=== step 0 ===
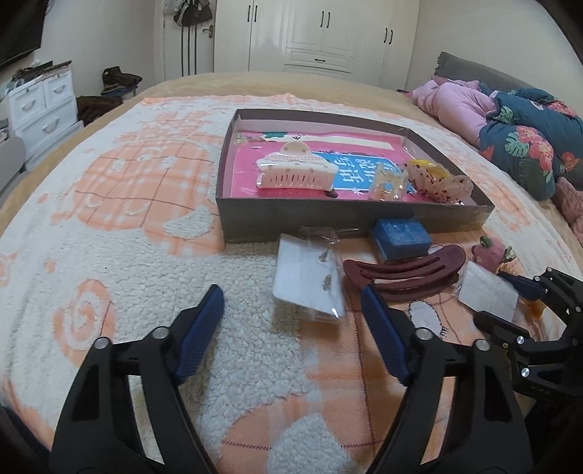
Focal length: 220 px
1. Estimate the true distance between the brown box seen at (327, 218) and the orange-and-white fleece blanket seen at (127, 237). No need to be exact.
16 cm.
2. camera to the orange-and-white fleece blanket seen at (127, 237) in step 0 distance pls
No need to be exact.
14 cm.
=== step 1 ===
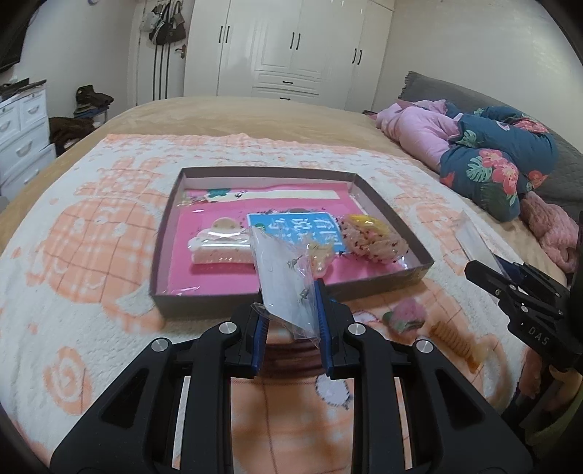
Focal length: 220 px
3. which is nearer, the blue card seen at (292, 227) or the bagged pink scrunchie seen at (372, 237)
The bagged pink scrunchie.
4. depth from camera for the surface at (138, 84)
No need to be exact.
200 cm.
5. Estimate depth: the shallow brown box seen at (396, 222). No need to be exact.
30 cm.
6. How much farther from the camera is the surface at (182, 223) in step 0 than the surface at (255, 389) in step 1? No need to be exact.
3 cm.
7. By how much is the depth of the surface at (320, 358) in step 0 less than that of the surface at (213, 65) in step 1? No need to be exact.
173 cm.
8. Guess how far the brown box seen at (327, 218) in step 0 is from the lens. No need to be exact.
15 cm.
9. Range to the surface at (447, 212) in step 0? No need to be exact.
17 cm.
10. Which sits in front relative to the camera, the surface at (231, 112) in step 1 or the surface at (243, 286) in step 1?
The surface at (243, 286) in step 1.
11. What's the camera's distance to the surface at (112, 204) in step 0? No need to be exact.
17 cm.
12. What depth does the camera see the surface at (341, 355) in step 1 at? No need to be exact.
7 cm.
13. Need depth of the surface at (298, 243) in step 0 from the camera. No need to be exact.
15 cm.
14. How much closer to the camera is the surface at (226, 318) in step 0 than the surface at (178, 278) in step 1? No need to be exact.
9 cm.
